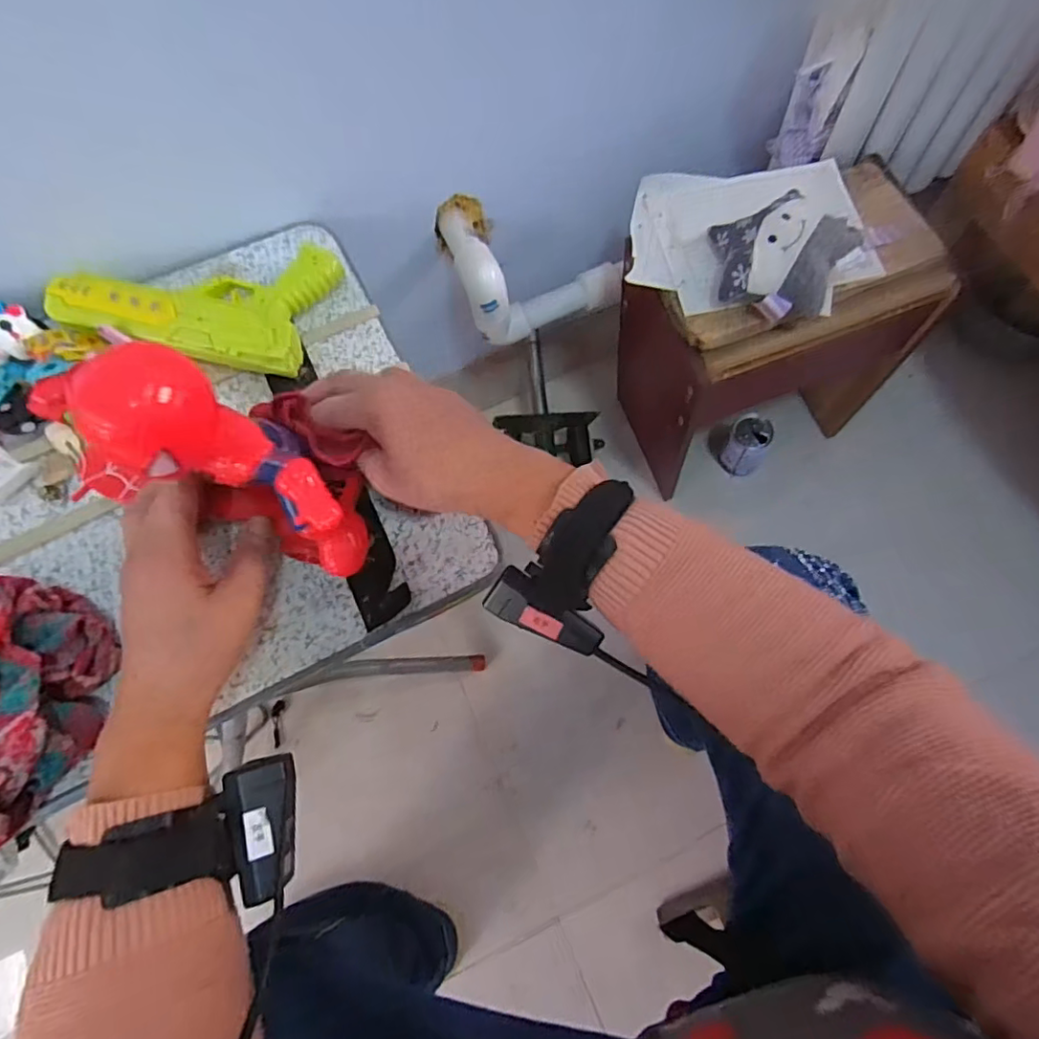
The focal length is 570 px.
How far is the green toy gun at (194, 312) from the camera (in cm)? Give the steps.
Opposite edges: (44, 312), (345, 275)
Actual size ≈ 25.3 cm
Apparent size = √((345 − 44)² + (312 − 275)²) = 303 px
Distance = focal length × actual size / apparent size = 570 × 25.3 / 303 = 47.6 cm
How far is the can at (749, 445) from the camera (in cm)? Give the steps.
Opposite edges: (759, 415), (730, 475)
Actual size ≈ 9.9 cm
Apparent size = √((759 − 730)² + (475 − 415)²) = 67 px
Distance = focal length × actual size / apparent size = 570 × 9.9 / 67 = 84.2 cm
